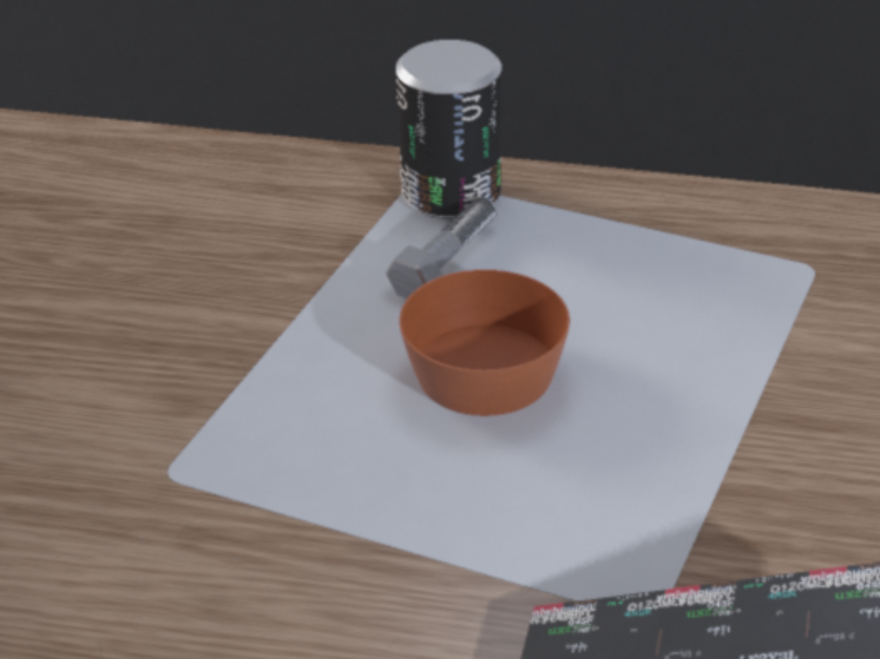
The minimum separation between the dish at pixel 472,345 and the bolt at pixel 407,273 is 0.032 m.
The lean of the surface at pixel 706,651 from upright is 68°.
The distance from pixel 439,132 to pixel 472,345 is 0.171 m.
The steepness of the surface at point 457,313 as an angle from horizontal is 75°.
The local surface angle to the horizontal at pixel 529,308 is 76°.
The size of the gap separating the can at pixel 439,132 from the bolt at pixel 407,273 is 0.004 m.
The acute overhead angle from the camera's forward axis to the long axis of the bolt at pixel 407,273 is 33°.
